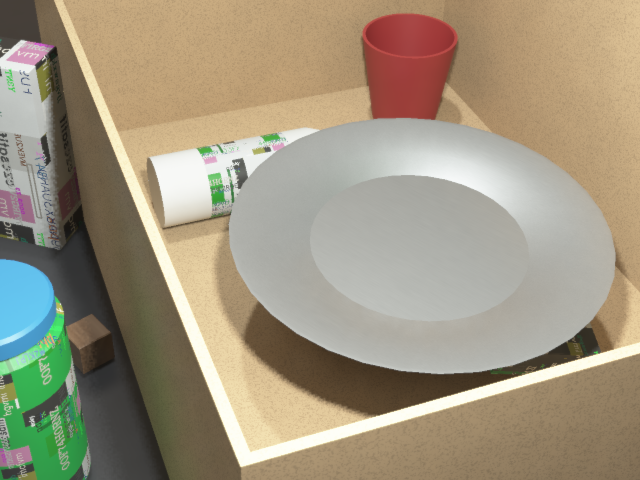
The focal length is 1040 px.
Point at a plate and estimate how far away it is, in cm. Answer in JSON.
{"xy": [422, 245], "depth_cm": 72.4}
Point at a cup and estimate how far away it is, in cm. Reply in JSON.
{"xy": [406, 75], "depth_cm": 95.0}
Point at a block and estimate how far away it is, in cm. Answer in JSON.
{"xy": [90, 343], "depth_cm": 73.8}
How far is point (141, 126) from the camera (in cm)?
100.0
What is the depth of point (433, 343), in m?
0.65
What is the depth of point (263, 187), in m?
0.75
